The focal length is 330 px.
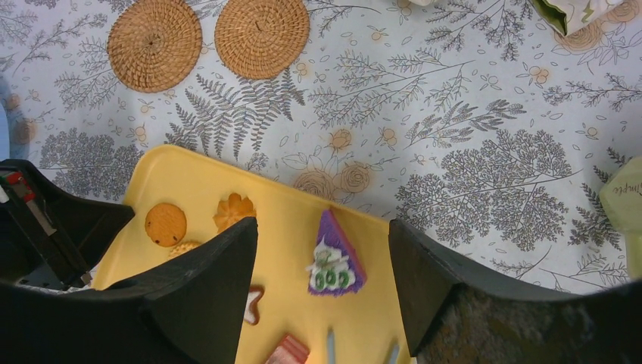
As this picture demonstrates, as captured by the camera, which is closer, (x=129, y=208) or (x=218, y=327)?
(x=218, y=327)

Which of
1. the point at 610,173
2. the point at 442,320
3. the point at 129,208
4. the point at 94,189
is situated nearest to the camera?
the point at 442,320

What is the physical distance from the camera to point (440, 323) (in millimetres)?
85

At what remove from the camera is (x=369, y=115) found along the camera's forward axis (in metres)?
0.310

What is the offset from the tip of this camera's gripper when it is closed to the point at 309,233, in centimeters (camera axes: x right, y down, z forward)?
(-1.3, 2.6, 15.6)

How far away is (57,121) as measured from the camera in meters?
0.356

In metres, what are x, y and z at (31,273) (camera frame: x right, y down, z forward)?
(-0.210, 0.063, 0.232)

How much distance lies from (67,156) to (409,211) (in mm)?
364

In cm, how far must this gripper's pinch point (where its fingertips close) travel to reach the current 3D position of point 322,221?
13.6

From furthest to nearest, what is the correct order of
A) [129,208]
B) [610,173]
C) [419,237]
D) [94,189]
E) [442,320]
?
1. [94,189]
2. [129,208]
3. [610,173]
4. [419,237]
5. [442,320]

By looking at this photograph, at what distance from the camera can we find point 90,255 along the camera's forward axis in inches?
10.79

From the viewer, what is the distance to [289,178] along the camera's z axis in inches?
12.40

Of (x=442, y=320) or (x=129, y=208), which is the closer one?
(x=442, y=320)

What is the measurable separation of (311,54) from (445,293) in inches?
11.49

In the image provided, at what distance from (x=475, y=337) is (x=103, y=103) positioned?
1.346 ft

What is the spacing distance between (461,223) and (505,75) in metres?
0.141

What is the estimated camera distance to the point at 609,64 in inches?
11.24

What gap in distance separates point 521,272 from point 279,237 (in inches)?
8.49

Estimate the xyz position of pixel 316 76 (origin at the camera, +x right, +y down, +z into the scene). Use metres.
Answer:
(-0.008, -0.106, 0.320)

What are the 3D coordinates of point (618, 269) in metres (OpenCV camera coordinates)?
(0.246, 0.070, 0.270)

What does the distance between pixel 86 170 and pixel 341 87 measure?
283 millimetres

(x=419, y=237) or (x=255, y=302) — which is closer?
(x=419, y=237)

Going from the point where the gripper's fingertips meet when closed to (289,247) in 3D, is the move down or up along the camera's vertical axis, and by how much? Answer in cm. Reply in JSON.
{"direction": "down", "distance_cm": 3.9}

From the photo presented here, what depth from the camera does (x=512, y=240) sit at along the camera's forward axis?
284mm

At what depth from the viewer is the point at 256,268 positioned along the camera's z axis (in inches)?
12.18

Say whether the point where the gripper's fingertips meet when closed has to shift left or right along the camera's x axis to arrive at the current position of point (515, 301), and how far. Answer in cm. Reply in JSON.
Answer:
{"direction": "right", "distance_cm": 3.2}

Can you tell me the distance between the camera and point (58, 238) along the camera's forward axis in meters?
0.233
